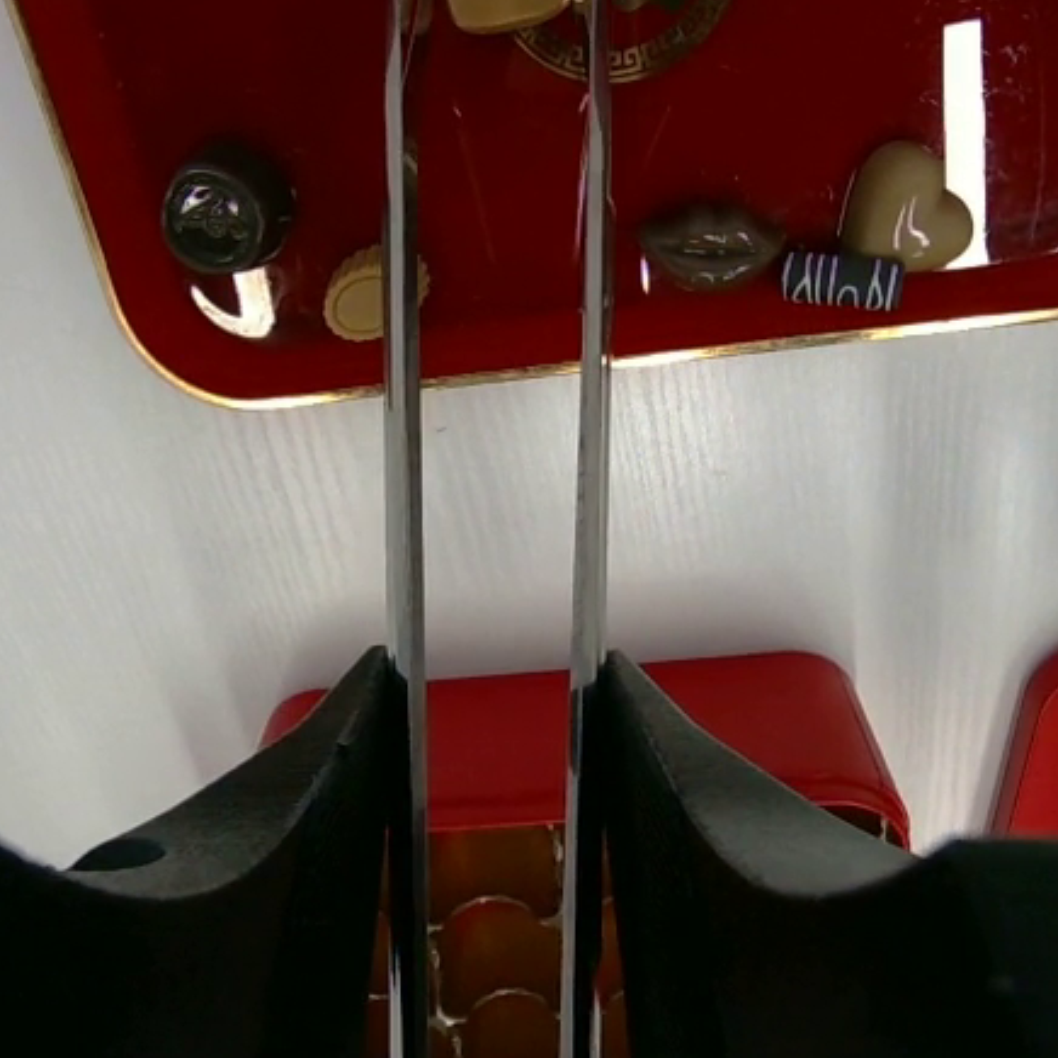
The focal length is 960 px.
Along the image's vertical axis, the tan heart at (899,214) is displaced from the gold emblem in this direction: down.
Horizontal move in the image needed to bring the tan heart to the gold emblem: left.
